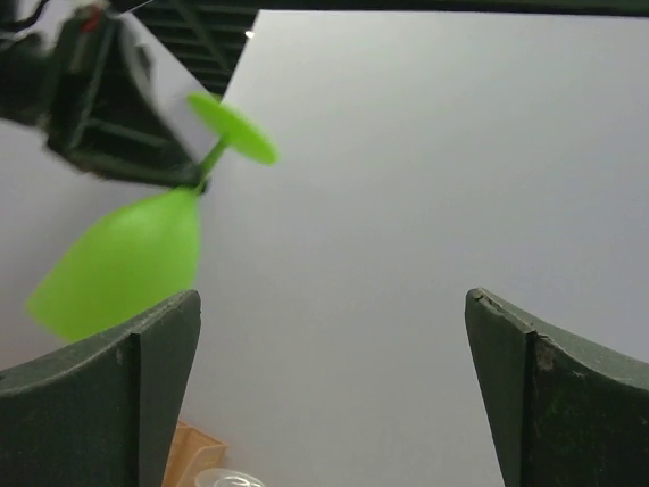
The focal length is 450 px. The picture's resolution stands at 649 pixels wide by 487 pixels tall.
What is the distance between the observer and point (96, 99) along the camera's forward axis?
0.293 m

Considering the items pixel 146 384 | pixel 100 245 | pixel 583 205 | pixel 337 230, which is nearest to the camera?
pixel 146 384

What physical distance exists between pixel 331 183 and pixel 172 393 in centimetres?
79.2

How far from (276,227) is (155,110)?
1.981ft

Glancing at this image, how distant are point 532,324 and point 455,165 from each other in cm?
76.3

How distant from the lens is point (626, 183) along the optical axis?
712mm

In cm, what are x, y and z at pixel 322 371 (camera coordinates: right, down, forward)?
(-0.4, 22.4, 77.8)

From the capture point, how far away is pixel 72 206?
78.1 cm

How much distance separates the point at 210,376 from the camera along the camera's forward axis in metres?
0.843

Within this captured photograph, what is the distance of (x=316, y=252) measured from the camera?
858 mm

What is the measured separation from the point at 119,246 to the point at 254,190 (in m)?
0.704

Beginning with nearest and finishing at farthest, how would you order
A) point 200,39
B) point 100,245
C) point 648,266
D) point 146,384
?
point 146,384, point 100,245, point 648,266, point 200,39

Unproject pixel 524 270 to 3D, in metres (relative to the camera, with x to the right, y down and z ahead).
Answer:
(0.329, 0.044, 0.723)

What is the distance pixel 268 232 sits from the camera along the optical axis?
90.7cm

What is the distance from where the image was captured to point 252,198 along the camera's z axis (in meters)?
0.947

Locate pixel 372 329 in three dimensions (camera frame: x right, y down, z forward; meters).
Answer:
(0.083, 0.149, 0.774)

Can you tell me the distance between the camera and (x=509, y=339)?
111 mm

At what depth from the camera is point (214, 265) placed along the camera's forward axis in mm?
923

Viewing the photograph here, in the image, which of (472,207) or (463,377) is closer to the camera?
(463,377)

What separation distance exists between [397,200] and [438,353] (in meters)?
0.288

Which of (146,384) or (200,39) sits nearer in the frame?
(146,384)

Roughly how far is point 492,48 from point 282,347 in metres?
0.716

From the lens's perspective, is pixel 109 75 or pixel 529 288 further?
pixel 529 288
